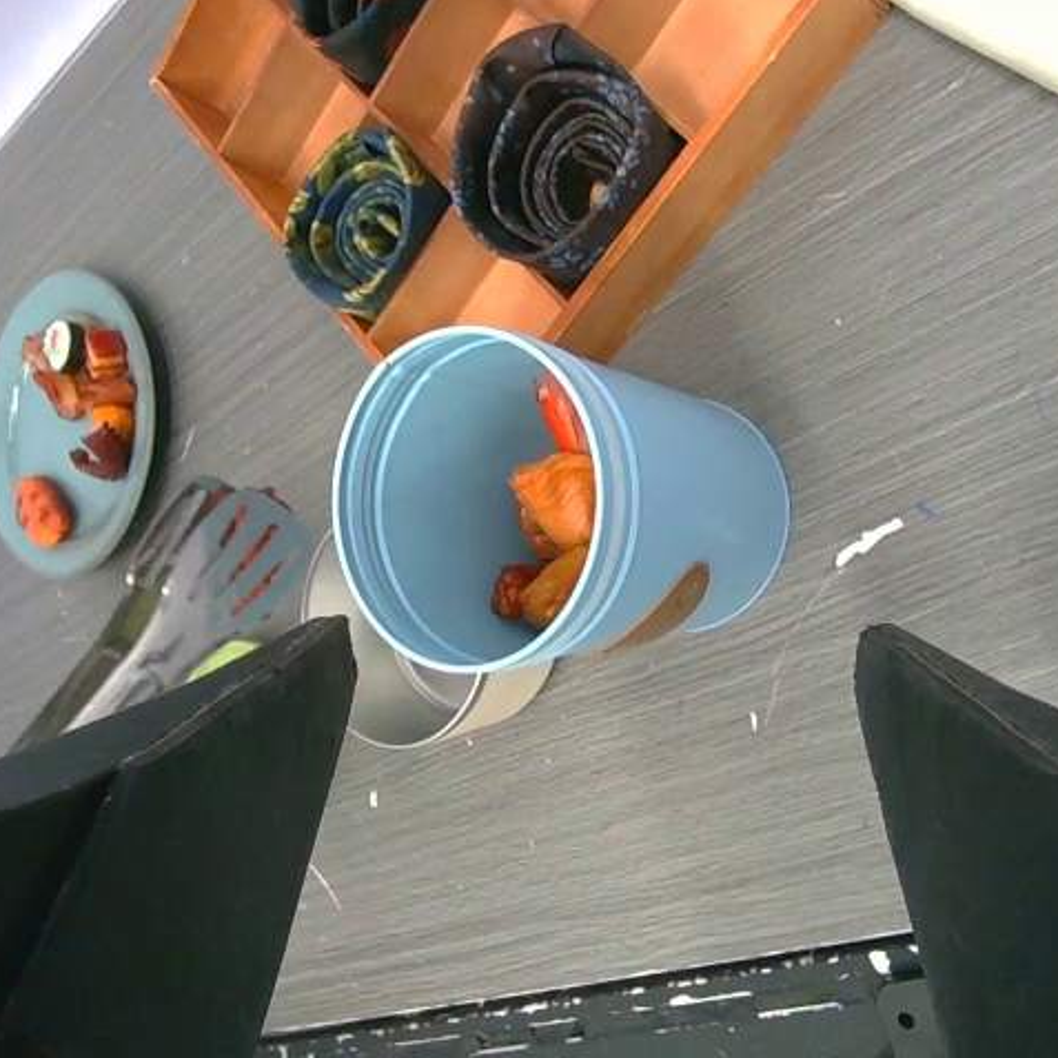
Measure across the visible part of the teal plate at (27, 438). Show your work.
True size ≈ 21.8 cm
Opposite edges: (67, 271), (67, 577)
Size in pixels = 577 - 271 = 306 px
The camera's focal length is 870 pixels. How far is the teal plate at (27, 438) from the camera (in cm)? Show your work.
Distance = focal length × true size / size in pixels = 870 × 21.8 / 306 = 62.0 cm
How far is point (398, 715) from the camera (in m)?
0.43
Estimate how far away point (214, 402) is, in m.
0.56
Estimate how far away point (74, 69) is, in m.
0.65
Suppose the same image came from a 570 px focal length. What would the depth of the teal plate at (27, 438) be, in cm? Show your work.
Distance = focal length × true size / size in pixels = 570 × 21.8 / 306 = 40.6 cm
